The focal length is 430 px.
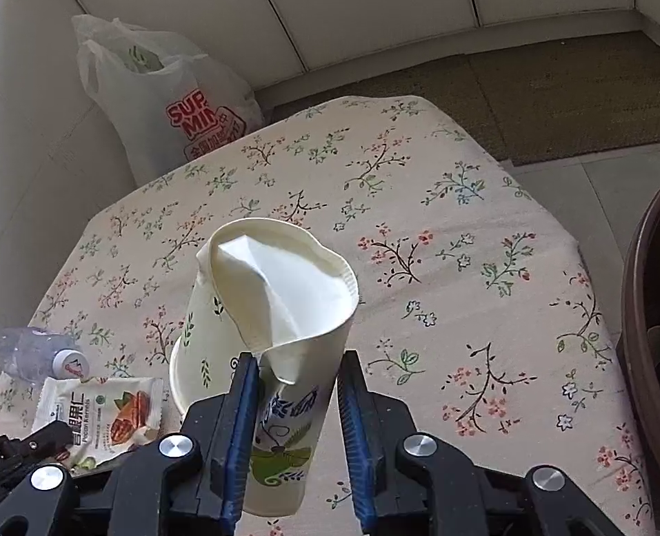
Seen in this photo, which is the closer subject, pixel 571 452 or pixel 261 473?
pixel 261 473

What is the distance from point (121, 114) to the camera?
739 millimetres

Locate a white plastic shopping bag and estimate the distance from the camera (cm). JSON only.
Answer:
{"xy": [170, 102], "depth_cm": 73.9}

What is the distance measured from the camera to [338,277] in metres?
0.122

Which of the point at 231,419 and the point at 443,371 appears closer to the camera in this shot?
the point at 231,419

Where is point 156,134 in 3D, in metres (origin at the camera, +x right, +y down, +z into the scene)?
(-0.345, -0.268, 0.771)

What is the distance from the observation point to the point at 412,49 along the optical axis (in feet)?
2.773

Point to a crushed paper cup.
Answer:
(274, 322)

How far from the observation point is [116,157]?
0.821 m

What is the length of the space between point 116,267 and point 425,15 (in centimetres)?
76.6

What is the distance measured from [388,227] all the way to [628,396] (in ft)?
0.665

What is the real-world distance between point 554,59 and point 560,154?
0.317m

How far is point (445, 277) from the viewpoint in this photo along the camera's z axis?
27.0 centimetres

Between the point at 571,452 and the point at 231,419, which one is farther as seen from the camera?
the point at 571,452

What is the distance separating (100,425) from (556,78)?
0.921 m

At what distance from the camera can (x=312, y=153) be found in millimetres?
402

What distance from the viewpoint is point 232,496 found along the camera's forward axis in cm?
6.8

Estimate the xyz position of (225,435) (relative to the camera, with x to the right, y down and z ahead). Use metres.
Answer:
(-0.021, 0.035, 0.082)

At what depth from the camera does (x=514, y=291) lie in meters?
0.247
